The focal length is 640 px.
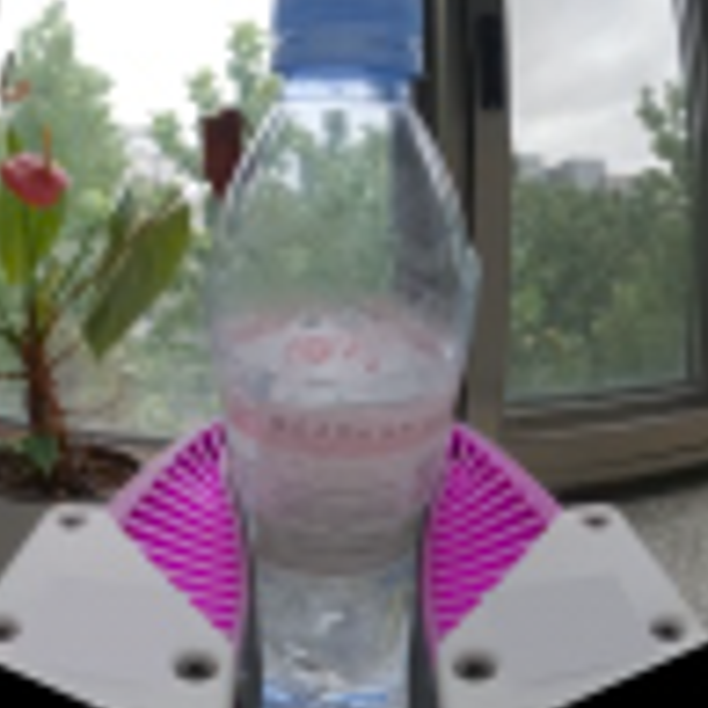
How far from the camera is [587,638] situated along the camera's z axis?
0.257 feet

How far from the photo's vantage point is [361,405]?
9.8 cm

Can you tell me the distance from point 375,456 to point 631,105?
92.2 centimetres

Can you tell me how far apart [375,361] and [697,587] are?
64.2cm

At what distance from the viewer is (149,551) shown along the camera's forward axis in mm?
98

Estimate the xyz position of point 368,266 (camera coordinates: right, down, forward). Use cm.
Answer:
(0.2, -1.3, 9.2)

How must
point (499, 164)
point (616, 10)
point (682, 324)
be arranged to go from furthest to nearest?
point (682, 324) > point (616, 10) > point (499, 164)

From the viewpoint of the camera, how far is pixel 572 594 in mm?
88

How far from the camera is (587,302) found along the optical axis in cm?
87.9

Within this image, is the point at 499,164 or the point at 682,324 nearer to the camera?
the point at 499,164

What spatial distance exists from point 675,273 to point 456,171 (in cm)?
41.5

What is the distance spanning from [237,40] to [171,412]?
52.6 centimetres

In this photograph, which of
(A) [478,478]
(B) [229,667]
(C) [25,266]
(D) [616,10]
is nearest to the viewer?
(B) [229,667]

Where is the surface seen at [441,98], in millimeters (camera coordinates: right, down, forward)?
(111, -310, 737)

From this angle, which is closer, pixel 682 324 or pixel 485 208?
pixel 485 208

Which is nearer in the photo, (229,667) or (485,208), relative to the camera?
(229,667)

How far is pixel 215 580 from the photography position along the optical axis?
0.094 m

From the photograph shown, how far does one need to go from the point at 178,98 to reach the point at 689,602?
2.854 ft

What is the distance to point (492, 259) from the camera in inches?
29.53

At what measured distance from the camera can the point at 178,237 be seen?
0.524 metres

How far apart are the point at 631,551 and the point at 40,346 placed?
1.671ft

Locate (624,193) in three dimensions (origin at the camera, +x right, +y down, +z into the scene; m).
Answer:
(0.400, -0.215, 0.861)

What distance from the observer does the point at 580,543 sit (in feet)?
0.329
